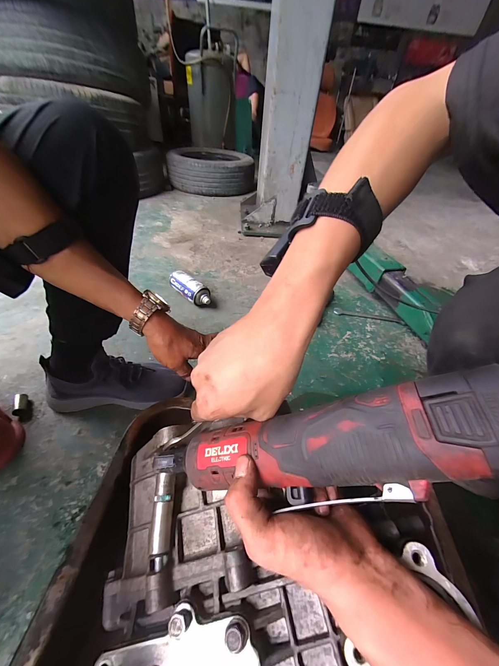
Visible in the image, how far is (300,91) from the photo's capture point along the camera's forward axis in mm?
940

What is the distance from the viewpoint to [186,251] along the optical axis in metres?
1.050

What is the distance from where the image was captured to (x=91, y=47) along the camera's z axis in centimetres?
105.1

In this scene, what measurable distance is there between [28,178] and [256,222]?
107.7cm

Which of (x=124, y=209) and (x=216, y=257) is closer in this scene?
(x=124, y=209)

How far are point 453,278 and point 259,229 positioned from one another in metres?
0.865

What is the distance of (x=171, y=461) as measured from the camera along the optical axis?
250 millimetres

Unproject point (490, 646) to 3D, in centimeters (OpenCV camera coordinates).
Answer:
(13.4, 17.4, 13.6)

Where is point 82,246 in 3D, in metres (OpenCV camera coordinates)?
(-0.192, -0.100, 0.295)

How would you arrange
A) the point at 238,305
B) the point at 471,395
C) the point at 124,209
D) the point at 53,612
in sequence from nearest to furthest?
the point at 471,395 < the point at 53,612 < the point at 124,209 < the point at 238,305

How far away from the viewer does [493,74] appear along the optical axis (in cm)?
16.4

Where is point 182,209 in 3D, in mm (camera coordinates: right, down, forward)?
(-368, -689, 1415)

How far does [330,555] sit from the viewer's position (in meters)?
0.146

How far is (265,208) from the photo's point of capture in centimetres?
119.7

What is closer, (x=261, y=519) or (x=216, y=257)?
(x=261, y=519)

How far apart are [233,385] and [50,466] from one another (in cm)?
45.2

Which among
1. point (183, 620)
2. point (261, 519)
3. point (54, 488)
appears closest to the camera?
point (261, 519)

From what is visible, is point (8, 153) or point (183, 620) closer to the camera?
point (183, 620)

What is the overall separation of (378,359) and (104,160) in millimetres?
686

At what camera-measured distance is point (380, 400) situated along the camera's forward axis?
0.143m

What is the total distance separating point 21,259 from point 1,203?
0.172ft

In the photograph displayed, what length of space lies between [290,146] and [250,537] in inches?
49.10

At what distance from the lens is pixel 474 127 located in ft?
0.569
